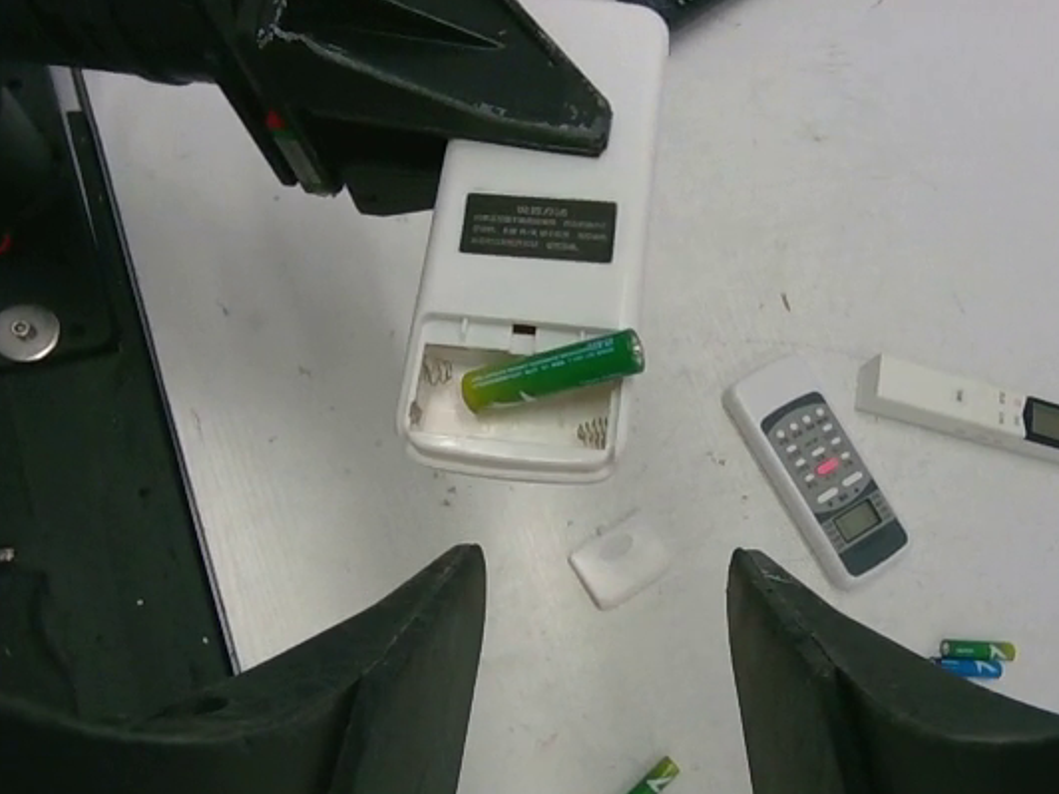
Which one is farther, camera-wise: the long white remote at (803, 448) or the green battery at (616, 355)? The long white remote
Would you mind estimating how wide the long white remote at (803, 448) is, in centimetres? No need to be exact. Around 5 centimetres
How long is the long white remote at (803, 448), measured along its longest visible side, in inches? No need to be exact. Around 5 inches
